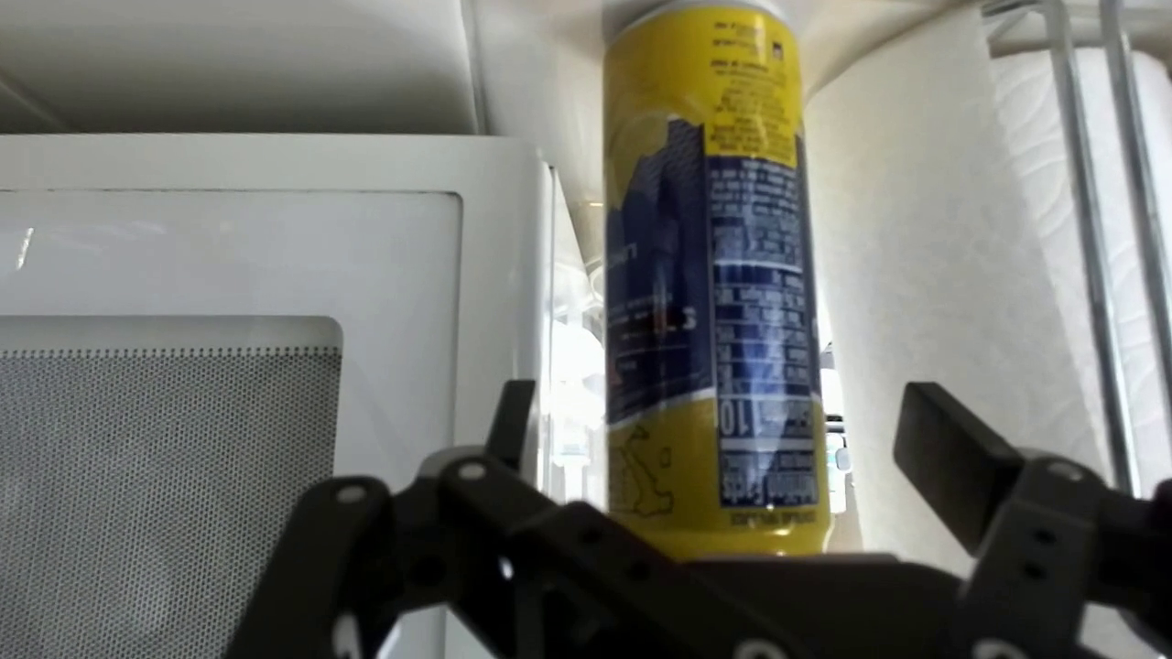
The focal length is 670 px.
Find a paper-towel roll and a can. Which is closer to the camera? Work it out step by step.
Paper-towel roll: pixel (934, 253), depth: about 17.8 cm
Can: pixel (714, 404), depth: about 15.2 cm
Depths: 15.2 < 17.8
Closer: can
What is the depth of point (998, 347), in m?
0.164
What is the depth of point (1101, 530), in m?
0.110
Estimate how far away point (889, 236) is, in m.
0.189
